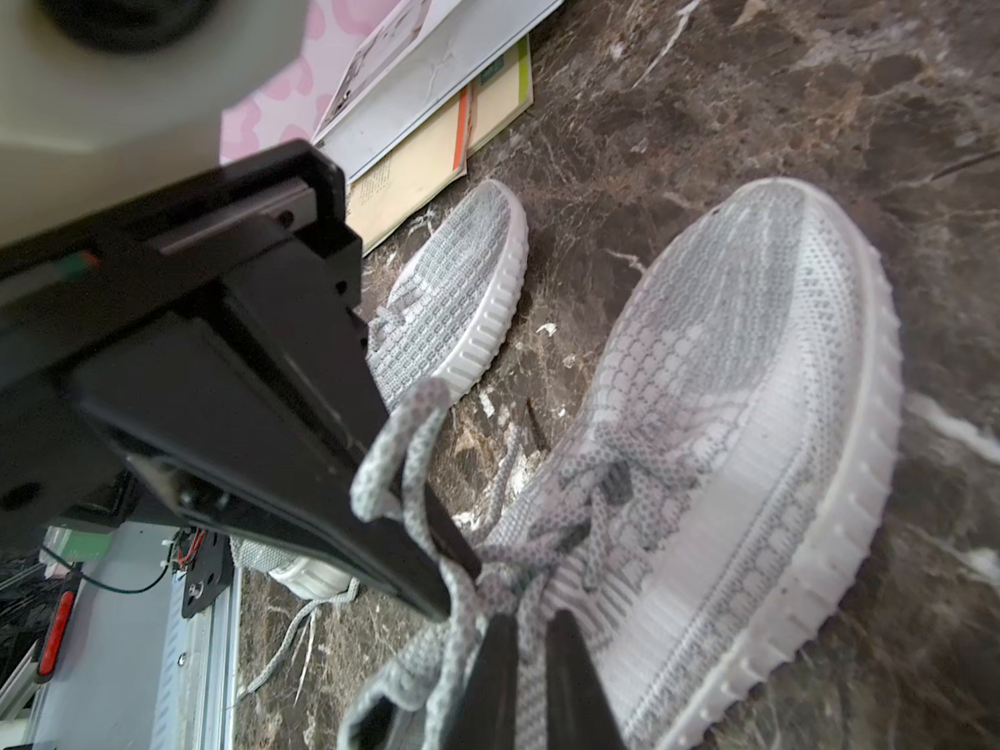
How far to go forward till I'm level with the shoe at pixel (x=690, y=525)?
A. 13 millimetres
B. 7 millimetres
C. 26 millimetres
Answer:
C
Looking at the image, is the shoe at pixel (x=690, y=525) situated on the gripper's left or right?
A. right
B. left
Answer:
A
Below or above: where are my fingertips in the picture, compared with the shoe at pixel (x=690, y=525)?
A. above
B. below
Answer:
B
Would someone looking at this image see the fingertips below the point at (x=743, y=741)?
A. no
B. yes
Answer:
A
